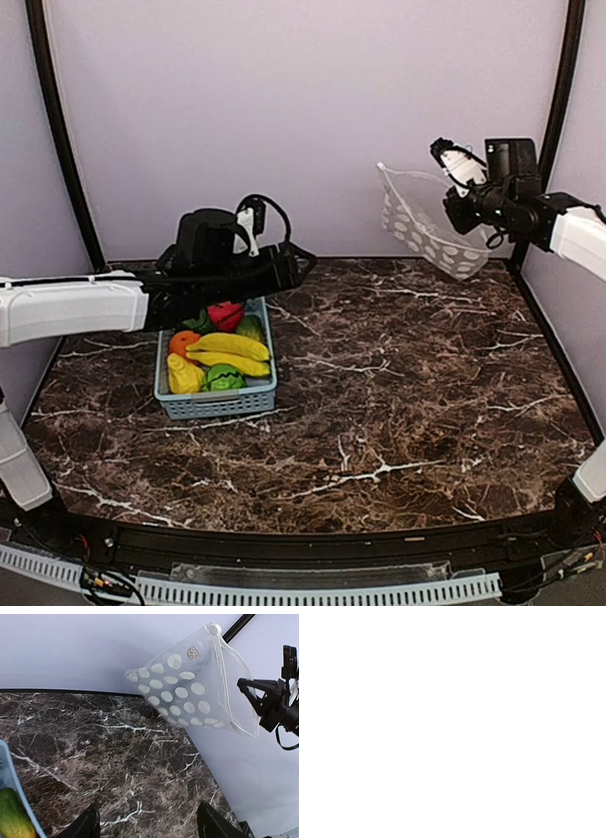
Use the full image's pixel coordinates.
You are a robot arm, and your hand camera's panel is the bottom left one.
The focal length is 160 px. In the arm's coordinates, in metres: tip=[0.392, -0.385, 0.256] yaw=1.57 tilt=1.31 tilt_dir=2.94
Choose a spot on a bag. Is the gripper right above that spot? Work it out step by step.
Bag: at (182, 693)
Going straight down, the gripper lands at: (71, 835)
Offset right in the image ≈ 0.099 m
Offset up in the image ≈ 0.249 m
Image right, in the arm's axes = (cos(yaw), sin(yaw)) = (cos(1.57), sin(1.57)) = (0.001, 1.000)
Image up, in the arm's axes = (-sin(yaw), cos(yaw)) = (-1.000, 0.001)
Move = offset right * image right + offset up * image up = 0.099 * (0.001, 1.000) + 0.249 * (-1.000, 0.001) = (-0.249, 0.099) m
Goal = tip + move = (0.392, -0.385) + (-0.249, 0.099) = (0.143, -0.286) m
Length of the move = sqrt((-0.249)^2 + 0.099^2) = 0.268 m
Lined up (within 0.02 m)? 0.268 >= 0.02, so no
